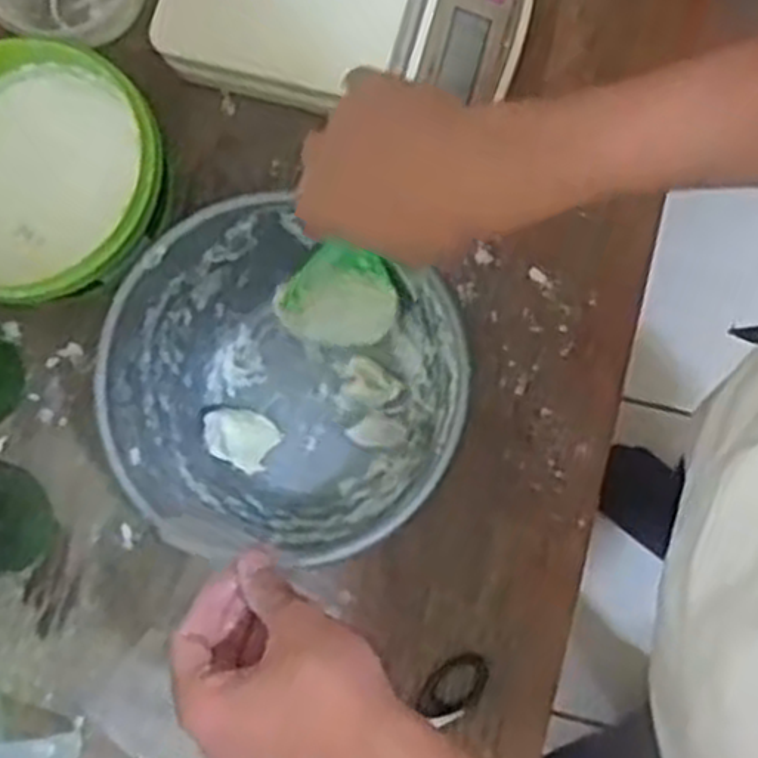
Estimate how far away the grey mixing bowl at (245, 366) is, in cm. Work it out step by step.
Edge pixels: (93, 378), (471, 378)
Physical size ≈ 21.9 cm
Size in the image = 471 − 93 = 378 px
Focal length ≈ 1100 px
Depth = focal length × physical size ÷ size in the image = 1100 × 21.9 ÷ 378 = 63.7 cm
